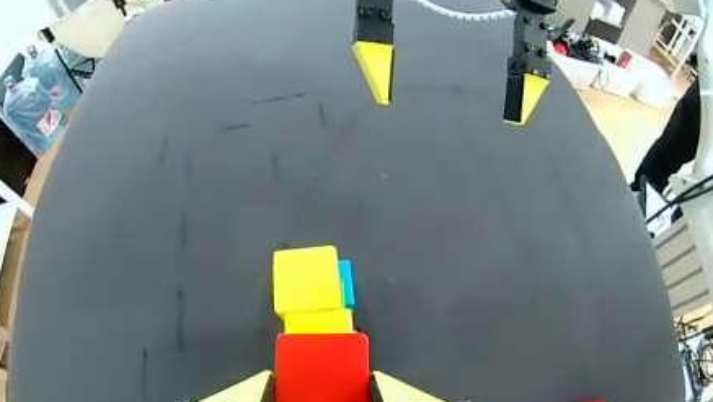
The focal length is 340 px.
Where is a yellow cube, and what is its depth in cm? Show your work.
Pixel: (307, 275)
Endpoints: (273, 284), (339, 276)
Apparent size = √((339 - 273)² + (284 - 276)²) = 66 px
Real size ≈ 3.1 cm
Depth = focal length · real size / apparent size = 340 · 3.1 / 66 = 16.0 cm
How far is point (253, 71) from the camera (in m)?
0.358
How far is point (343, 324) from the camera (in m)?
0.147
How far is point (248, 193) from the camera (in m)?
0.285
